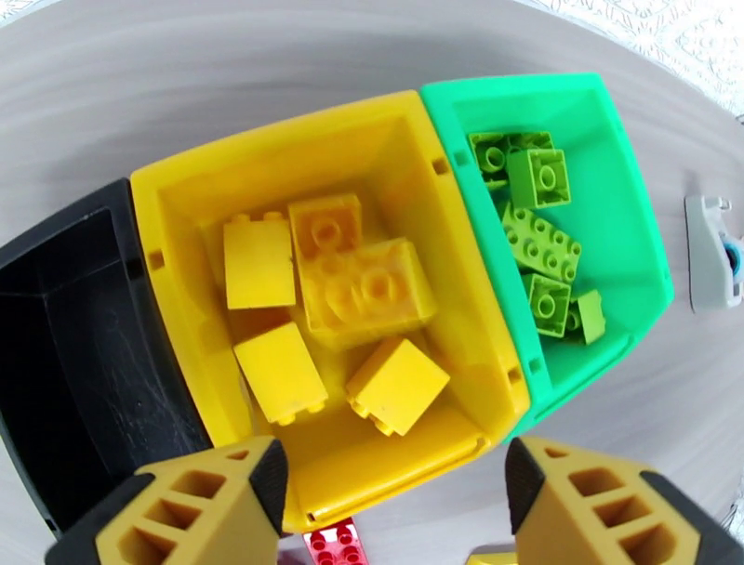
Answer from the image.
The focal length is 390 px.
camera frame: the location of the yellow bin at x=187, y=307 relative to the black bin at x=64, y=354, as left/right, up/down, forward/back distances? Measure in cm. Roughly is fine.
12 centimetres to the right; 4 centimetres up; 4 centimetres back
To end up at the green bin at x=613, y=187, does the yellow bin at x=187, y=307 have to move farther from the camera or closer to it?
Farther
Hey, can you tell me whether the gripper is to the left of the green bin at x=613, y=187? Answer yes or no.
Yes
Picture-wise, is the yellow bin at x=187, y=307 up or down from the green bin at x=613, y=187?
Down
